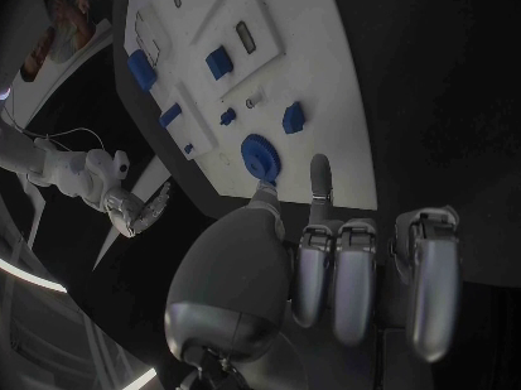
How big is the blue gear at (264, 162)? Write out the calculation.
Real size ≈ 5.8 cm
Edges: (243, 141), (277, 174)
Size in the image = sqrt((277 - 243)^2 + (174 - 141)^2) = 47 px
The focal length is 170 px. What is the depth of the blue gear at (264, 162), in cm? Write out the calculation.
Distance = focal length * real size / size in the image = 170 * 5.8 / 47 = 21.0 cm
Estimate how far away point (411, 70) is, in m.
0.089
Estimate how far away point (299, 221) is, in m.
0.304
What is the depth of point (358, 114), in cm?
13.1
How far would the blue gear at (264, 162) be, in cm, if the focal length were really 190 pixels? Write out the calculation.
Distance = focal length * real size / size in the image = 190 * 5.8 / 47 = 23.4 cm
